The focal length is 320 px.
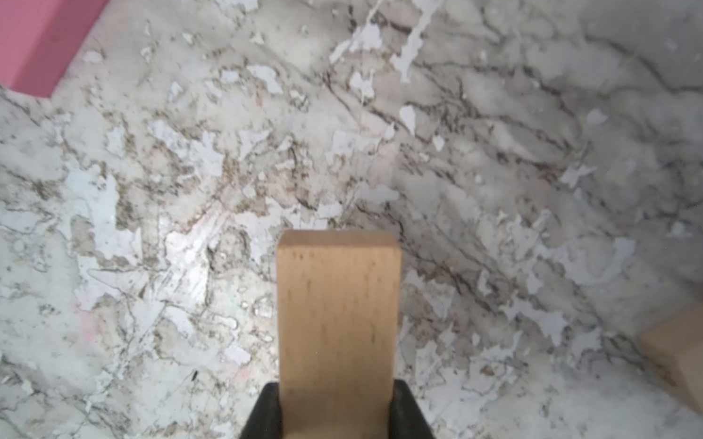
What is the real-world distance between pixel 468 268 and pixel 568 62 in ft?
0.247

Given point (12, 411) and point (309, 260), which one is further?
point (12, 411)

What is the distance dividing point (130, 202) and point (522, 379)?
0.546ft

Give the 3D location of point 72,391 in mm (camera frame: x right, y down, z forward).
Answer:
(-119, 68, 124)

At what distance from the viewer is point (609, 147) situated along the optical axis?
0.121 m

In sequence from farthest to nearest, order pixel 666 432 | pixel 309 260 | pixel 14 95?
pixel 666 432 → pixel 14 95 → pixel 309 260

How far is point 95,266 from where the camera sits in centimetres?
11.8

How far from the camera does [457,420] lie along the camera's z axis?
0.434 ft

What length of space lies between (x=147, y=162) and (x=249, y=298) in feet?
0.205

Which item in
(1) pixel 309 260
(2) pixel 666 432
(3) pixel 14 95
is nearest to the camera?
(1) pixel 309 260

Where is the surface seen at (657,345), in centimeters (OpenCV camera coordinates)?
(11.0, 4.3, 12.4)

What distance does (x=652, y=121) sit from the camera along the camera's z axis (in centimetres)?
12.1

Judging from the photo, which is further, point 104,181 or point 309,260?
point 104,181

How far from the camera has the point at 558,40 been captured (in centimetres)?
11.6

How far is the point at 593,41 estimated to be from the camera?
117 mm

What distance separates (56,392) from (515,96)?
8.40 inches

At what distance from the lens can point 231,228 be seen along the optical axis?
0.389ft

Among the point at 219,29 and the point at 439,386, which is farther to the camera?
the point at 439,386

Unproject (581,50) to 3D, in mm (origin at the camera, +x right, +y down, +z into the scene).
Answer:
(79, -54, 117)

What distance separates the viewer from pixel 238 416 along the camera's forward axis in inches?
5.05

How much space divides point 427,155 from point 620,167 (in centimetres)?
6.9

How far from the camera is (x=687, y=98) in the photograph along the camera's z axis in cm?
12.1

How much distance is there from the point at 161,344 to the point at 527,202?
15.2 cm
